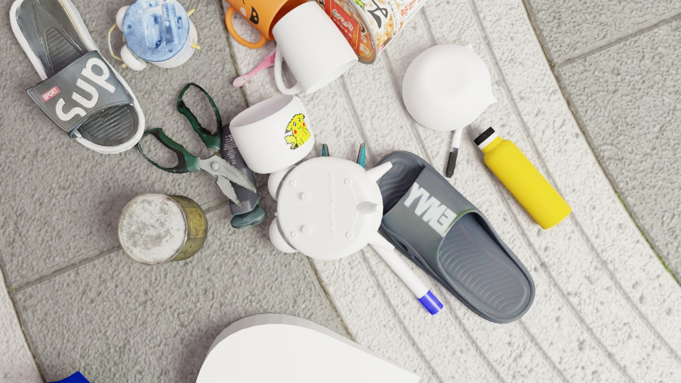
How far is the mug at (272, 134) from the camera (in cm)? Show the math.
Edge pixels: (238, 150), (308, 118)
Actual size parallel to the image plane ≈ 9.8 cm
Size in pixels = √((308 − 238)² + (150 − 118)²) = 77 px
Focal length ≈ 490 px
Depth = focal length × actual size ÷ size in pixels = 490 × 9.8 ÷ 77 = 62.4 cm
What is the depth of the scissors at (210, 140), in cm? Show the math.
Edge pixels: (150, 129), (241, 207)
Actual size parallel to the image plane ≈ 15.7 cm
Size in pixels = √((241 − 150)² + (207 − 129)²) = 120 px
Depth = focal length × actual size ÷ size in pixels = 490 × 15.7 ÷ 120 = 64.1 cm
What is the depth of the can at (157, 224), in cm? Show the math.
Edge pixels: (117, 230), (207, 229)
Actual size parallel to the image plane ≈ 11.7 cm
Size in pixels = √((207 − 117)² + (230 − 229)²) = 90 px
Depth = focal length × actual size ÷ size in pixels = 490 × 11.7 ÷ 90 = 63.7 cm
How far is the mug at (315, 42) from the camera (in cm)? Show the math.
Edge pixels: (276, 85), (344, 36)
Actual size parallel to the image plane ≈ 10.8 cm
Size in pixels = √((344 − 276)² + (85 − 36)²) = 84 px
Depth = focal length × actual size ÷ size in pixels = 490 × 10.8 ÷ 84 = 63.0 cm
